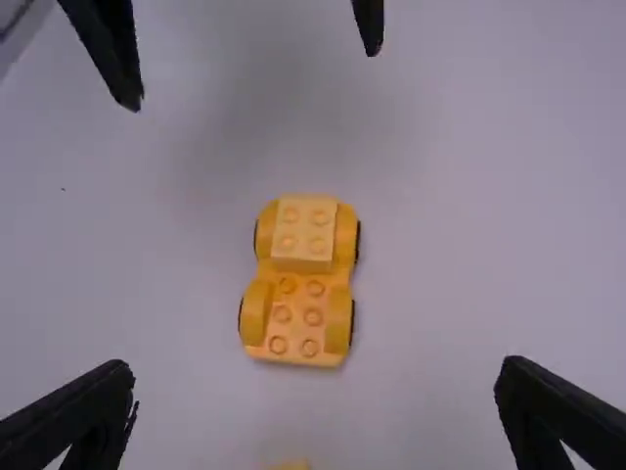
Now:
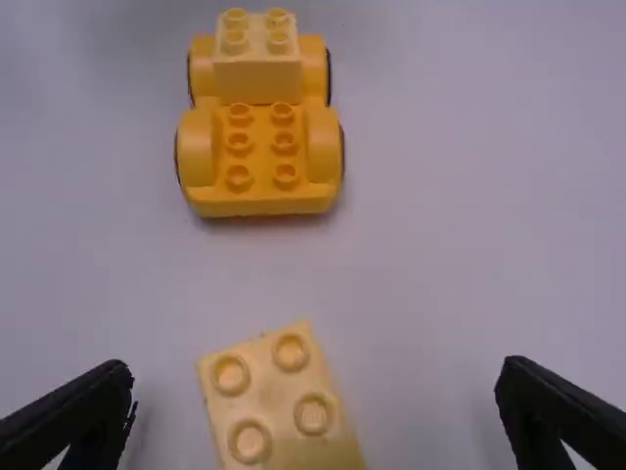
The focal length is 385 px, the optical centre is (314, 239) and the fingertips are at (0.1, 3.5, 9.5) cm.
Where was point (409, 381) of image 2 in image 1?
out of view
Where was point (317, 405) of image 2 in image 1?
out of view
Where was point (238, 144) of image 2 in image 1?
[281, 315]
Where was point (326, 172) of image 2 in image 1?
[336, 347]
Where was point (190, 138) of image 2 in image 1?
[249, 308]
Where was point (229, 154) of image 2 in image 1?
[274, 320]
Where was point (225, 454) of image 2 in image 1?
out of view
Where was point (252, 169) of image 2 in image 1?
[288, 337]
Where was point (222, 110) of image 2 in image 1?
[275, 277]
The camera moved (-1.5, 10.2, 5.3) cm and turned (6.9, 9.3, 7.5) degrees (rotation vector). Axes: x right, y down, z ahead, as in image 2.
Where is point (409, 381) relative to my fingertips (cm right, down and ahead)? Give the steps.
Match in image 1: out of view, so can't triangulate
Depth ≈ 12.1 cm
Right of the camera = (x - centre x) · depth / focal length = (409 - 314) · 12.1 / 385 = 3.0 cm
Down from the camera = (y - centre y) · depth / focal length = (381 - 239) · 12.1 / 385 = 4.5 cm
From the fingertips = (right, down, depth) - fingertips = (3.0, 4.5, 12.1) - (0.1, 3.5, 9.5) = (2.9, 1.0, 2.6) cm
Is that point where the fingertips would close? no
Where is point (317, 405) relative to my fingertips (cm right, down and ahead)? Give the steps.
Match in image 1: out of view, so can't triangulate
Depth ≈ 9.5 cm
Right of the camera = (x - centre x) · depth / focal length = (317 - 314) · 9.5 / 385 = 0.1 cm
Down from the camera = (y - centre y) · depth / focal length = (405 - 239) · 9.5 / 385 = 4.1 cm
From the fingertips = (right, down, depth) - fingertips = (0.1, 4.1, 9.5) - (0.1, 3.5, 9.5) = (0.0, 0.6, 0.0) cm
Is that point where the fingertips would close? yes
